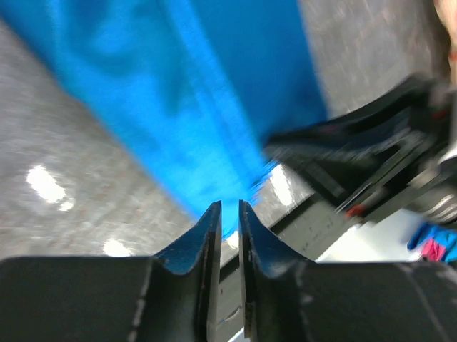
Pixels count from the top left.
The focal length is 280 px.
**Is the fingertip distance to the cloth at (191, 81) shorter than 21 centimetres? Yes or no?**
Yes.

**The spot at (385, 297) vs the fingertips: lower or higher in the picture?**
Lower.

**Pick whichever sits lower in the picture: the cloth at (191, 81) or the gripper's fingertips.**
The gripper's fingertips.

